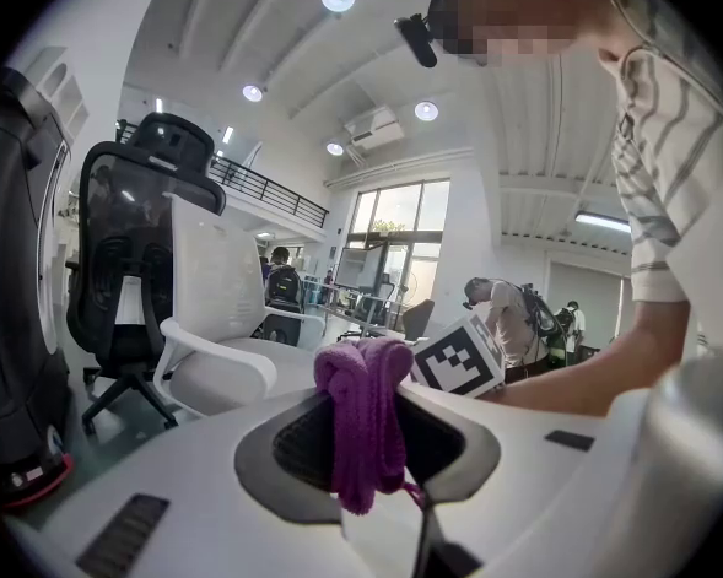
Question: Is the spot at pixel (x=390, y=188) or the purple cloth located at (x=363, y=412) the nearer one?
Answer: purple cloth located at (x=363, y=412)

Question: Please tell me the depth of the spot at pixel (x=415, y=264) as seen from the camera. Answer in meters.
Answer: 4.76

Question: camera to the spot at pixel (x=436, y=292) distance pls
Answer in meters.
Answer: 4.11

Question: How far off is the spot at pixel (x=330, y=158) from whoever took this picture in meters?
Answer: 5.90

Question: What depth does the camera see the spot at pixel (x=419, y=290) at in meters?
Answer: 4.60

